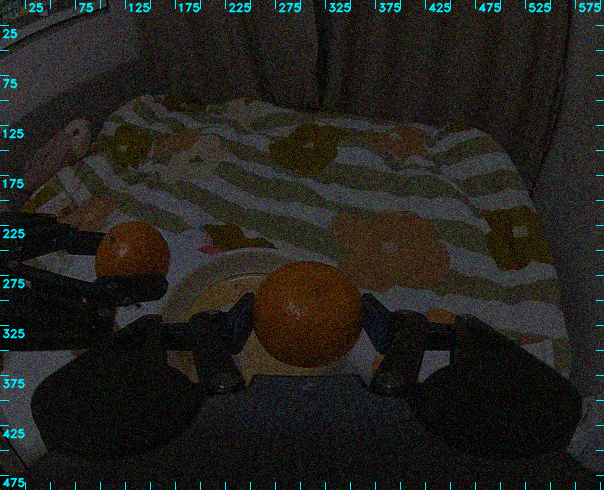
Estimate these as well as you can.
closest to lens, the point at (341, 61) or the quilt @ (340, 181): The quilt @ (340, 181)
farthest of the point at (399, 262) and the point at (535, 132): The point at (535, 132)
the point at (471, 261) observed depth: 54 centimeters
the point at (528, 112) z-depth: 82 centimeters
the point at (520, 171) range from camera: 98 centimeters
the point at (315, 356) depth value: 11 centimeters
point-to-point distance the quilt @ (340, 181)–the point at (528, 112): 93 centimeters
